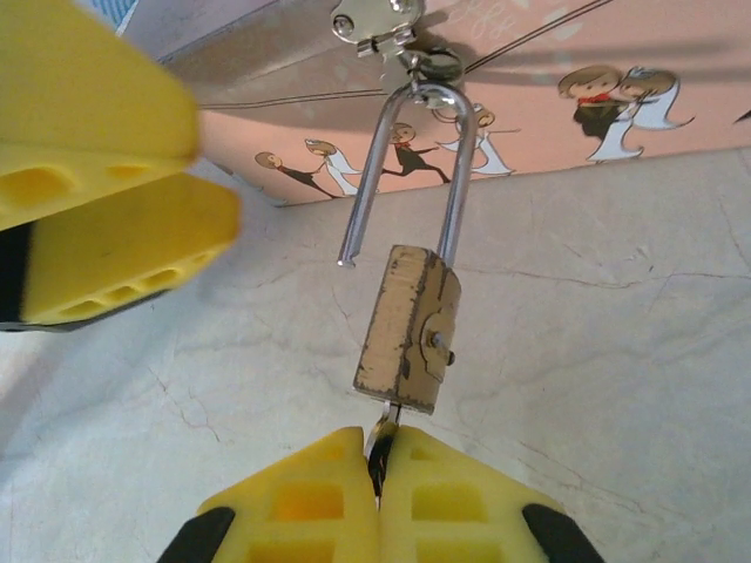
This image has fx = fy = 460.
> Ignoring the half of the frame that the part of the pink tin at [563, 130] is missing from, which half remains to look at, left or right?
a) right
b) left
a) right
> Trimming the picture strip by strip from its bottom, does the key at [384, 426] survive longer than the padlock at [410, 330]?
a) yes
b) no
b) no
